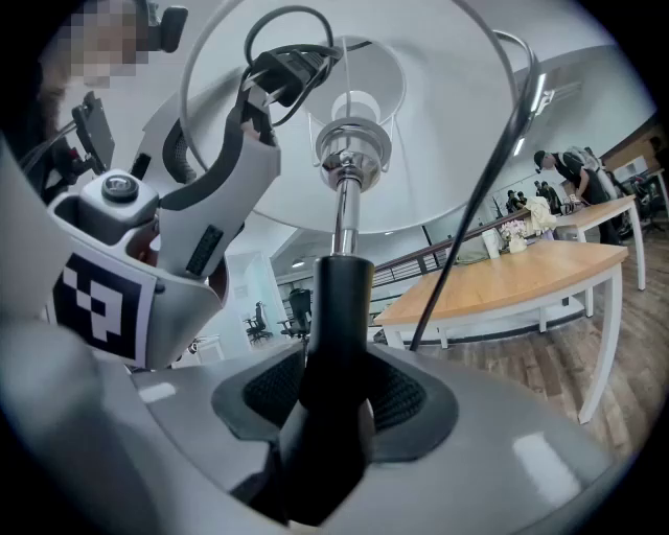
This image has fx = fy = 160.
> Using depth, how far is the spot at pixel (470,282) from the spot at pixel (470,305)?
about 28.1 centimeters
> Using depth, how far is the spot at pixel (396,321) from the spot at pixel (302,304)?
about 200.7 centimeters
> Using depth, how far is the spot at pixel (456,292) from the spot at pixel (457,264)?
about 67.2 centimeters
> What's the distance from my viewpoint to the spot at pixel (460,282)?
about 69.1 centimeters
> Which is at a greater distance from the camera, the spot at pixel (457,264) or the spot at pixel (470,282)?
the spot at pixel (457,264)
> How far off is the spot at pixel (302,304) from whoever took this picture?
about 244.0 centimeters
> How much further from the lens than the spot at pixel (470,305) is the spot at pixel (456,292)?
about 17.5 centimeters
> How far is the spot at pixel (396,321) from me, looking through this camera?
about 62.6 centimeters
